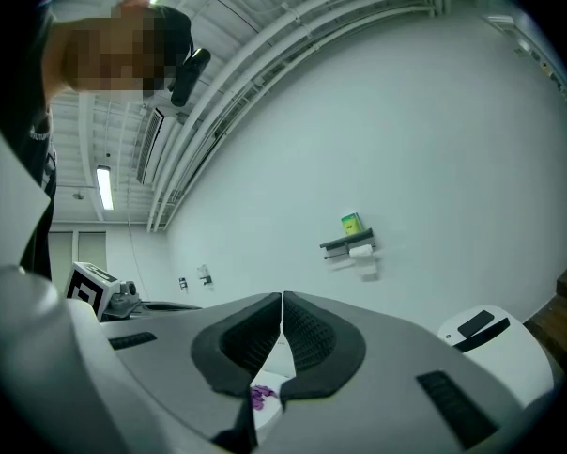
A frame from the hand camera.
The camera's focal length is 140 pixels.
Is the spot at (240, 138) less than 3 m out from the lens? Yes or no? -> yes
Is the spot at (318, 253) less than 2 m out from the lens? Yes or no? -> yes
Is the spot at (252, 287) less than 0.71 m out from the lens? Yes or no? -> no
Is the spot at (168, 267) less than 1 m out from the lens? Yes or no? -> no
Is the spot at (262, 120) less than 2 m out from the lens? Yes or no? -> yes
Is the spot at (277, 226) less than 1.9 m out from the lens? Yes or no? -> yes
